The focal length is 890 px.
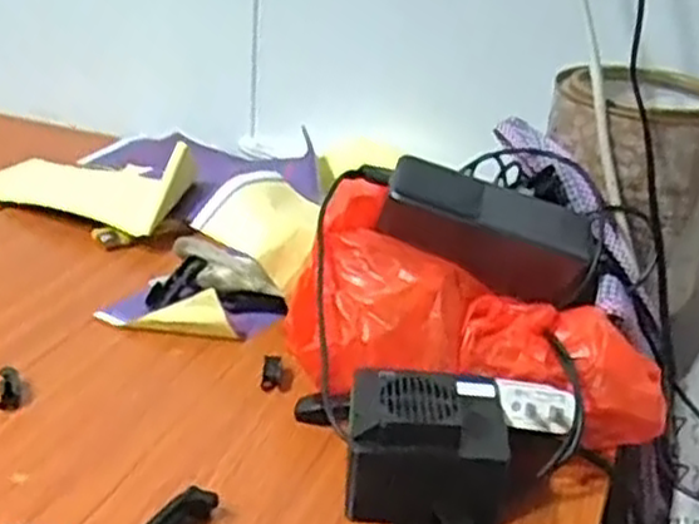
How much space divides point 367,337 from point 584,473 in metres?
0.14

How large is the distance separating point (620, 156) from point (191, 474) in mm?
340

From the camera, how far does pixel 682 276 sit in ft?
2.14

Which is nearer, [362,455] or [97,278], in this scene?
[362,455]

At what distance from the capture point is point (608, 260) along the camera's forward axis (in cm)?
59.0

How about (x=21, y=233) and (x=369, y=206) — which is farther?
(x=21, y=233)

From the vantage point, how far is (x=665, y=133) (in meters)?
0.57

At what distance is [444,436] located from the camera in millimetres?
414

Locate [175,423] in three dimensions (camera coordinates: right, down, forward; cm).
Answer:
(-9.8, 9.1, 50.2)

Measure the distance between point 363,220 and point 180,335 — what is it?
13.9cm

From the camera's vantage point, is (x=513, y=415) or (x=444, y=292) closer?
(x=513, y=415)

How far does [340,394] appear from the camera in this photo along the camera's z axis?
19.56 inches

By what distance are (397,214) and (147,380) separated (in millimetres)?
184

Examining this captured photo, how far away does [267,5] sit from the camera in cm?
97.6

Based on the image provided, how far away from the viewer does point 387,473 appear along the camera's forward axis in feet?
1.39

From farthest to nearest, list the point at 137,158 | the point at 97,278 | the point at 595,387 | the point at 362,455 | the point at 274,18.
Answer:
the point at 274,18, the point at 137,158, the point at 97,278, the point at 595,387, the point at 362,455

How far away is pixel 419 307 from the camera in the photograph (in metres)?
0.50

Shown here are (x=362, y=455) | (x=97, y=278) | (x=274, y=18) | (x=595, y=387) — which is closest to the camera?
(x=362, y=455)

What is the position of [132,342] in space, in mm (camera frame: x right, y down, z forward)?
(-138, 51, 568)

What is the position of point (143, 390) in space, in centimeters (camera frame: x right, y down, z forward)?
(-12.2, 7.6, 53.0)

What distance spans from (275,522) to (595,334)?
0.684 ft

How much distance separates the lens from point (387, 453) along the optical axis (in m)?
0.42

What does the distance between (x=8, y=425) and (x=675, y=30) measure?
58.5 centimetres
